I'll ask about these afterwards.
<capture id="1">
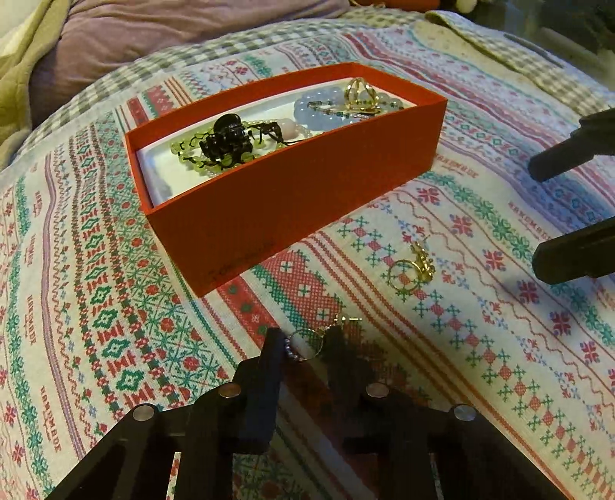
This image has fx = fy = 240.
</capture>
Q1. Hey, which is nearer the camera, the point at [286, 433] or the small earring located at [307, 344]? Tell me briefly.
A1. The point at [286, 433] is nearer the lens.

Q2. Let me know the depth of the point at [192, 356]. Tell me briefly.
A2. Around 0.112 metres.

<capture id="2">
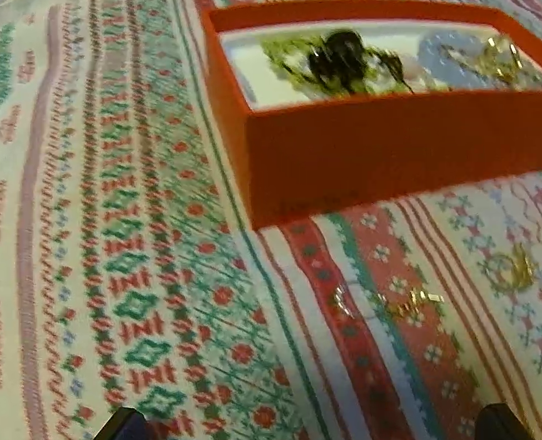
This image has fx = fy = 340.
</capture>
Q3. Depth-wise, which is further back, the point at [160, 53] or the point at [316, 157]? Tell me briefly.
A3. I think the point at [160, 53].

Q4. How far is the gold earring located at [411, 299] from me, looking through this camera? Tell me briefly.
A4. Somewhere near 0.142 metres.

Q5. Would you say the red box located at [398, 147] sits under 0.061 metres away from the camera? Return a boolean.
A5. False

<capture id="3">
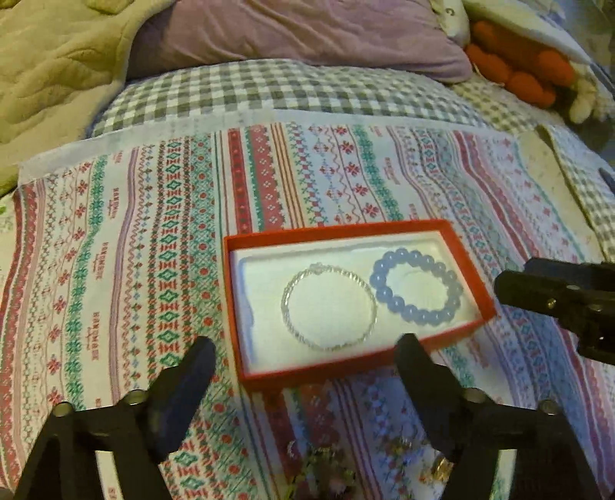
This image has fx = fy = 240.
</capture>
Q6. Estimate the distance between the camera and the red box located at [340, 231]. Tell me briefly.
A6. 0.199 metres, roughly.

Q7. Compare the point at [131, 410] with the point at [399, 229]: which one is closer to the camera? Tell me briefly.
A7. It looks like the point at [131, 410] is nearer.

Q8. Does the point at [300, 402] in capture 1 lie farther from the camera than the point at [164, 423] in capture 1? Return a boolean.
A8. True

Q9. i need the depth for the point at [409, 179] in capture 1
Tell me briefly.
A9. That's 0.172 metres.

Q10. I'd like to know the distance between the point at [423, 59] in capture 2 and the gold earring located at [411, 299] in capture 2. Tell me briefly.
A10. Estimated: 0.121 metres.

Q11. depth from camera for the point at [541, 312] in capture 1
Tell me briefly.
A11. Roughly 0.112 metres from the viewpoint.

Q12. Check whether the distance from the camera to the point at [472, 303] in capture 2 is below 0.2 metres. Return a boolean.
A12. True

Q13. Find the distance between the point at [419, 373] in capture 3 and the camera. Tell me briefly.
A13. Estimated at 0.088 metres.

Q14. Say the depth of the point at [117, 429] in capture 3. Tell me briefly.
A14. It's roughly 0.063 metres from the lens.

